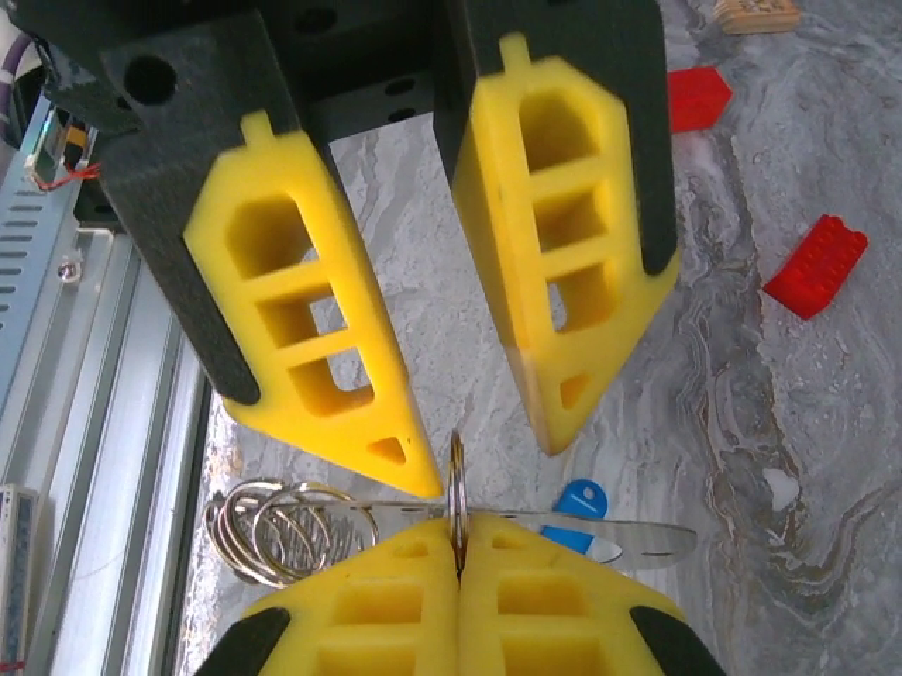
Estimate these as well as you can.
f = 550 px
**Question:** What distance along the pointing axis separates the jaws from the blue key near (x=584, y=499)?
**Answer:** It's 0.137 m.

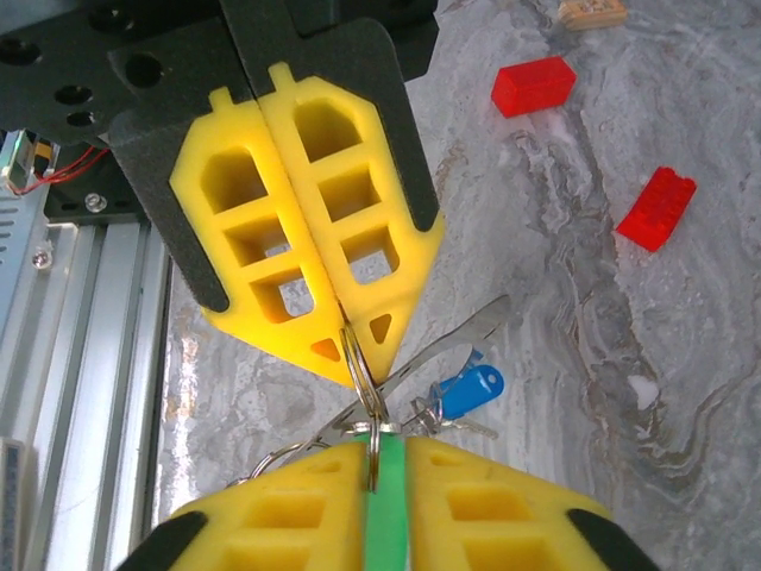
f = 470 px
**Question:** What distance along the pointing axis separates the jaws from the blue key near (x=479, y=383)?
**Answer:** It's 0.149 m.

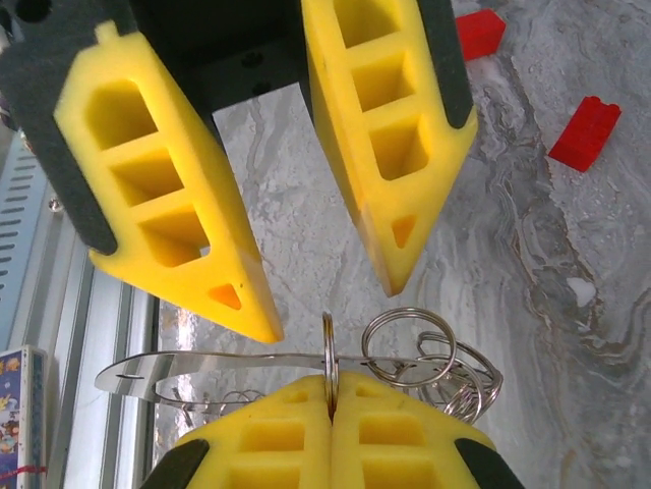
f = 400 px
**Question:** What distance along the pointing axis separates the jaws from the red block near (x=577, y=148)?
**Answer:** It's 0.245 m.

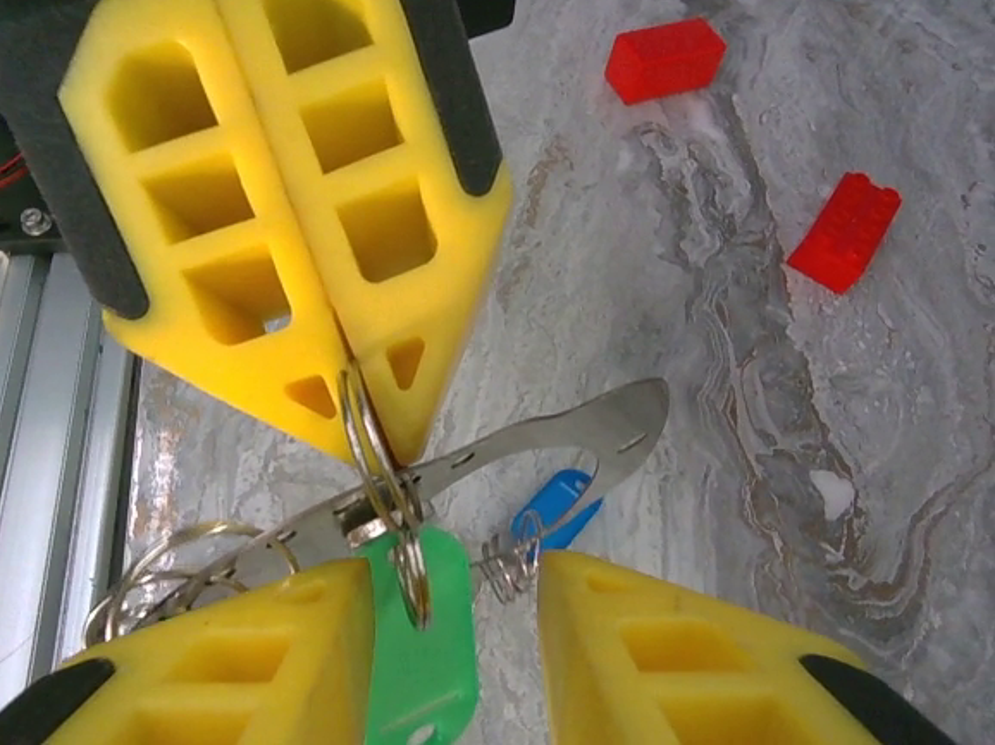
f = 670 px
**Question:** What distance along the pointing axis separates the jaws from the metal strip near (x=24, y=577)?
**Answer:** It's 0.118 m.

